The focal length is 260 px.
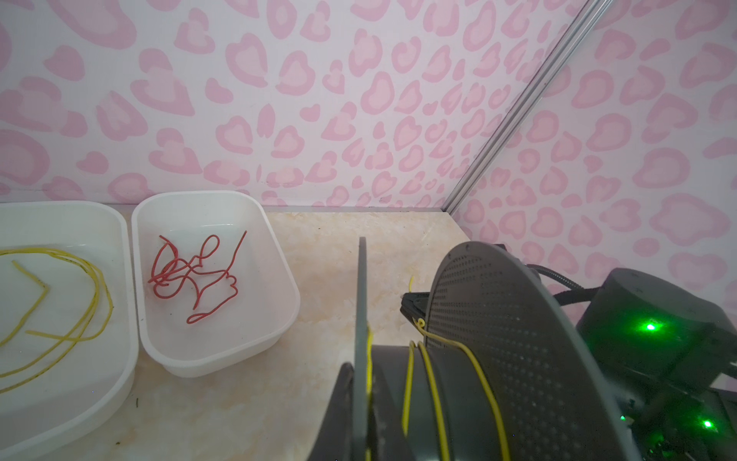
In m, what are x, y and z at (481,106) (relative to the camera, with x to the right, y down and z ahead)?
(0.298, -0.280, 0.623)

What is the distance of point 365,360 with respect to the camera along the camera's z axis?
0.077 meters

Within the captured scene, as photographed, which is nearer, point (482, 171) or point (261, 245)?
point (261, 245)

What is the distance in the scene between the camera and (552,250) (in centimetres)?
63.5

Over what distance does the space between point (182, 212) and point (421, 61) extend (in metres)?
0.479

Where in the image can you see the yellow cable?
(407,391)

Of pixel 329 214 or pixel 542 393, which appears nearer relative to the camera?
pixel 542 393

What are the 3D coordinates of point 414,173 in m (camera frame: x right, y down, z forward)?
(0.149, -0.142, 0.685)

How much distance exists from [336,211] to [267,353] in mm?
328

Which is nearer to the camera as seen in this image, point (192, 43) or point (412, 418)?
point (412, 418)

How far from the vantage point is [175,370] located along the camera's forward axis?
0.259 m

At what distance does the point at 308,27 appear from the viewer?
14.77 inches

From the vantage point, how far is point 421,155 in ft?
2.132

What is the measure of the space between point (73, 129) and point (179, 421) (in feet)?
1.215

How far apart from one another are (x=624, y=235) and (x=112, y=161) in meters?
0.931

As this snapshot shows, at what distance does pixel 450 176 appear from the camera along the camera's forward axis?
0.763 m

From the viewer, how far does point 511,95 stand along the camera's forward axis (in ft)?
2.089

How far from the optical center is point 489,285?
123 mm
